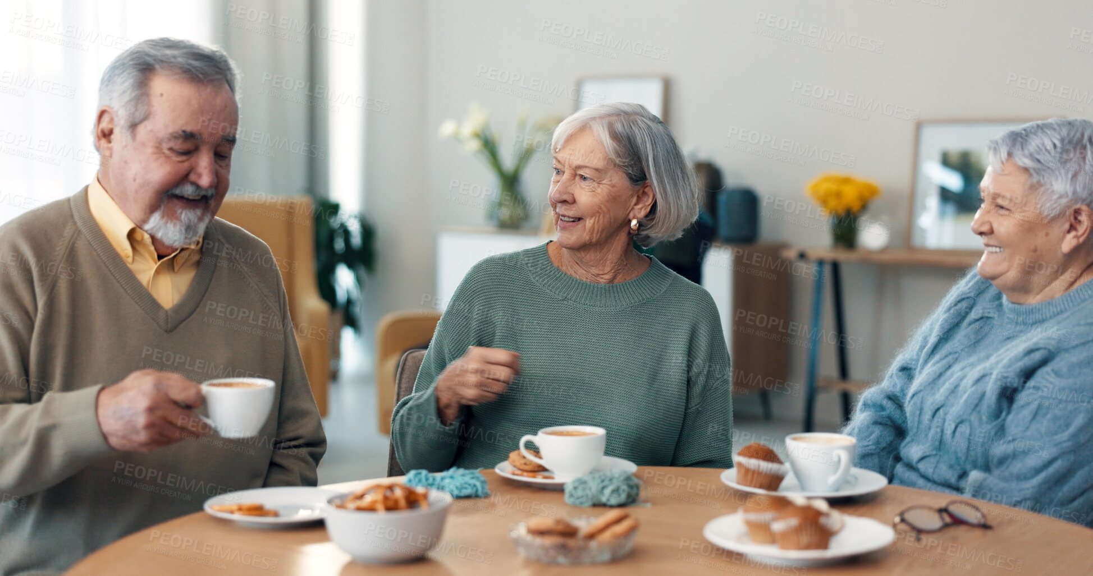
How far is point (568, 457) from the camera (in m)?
1.399
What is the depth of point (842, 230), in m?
4.828
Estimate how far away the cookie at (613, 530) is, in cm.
110.6
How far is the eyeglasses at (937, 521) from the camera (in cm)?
129.5
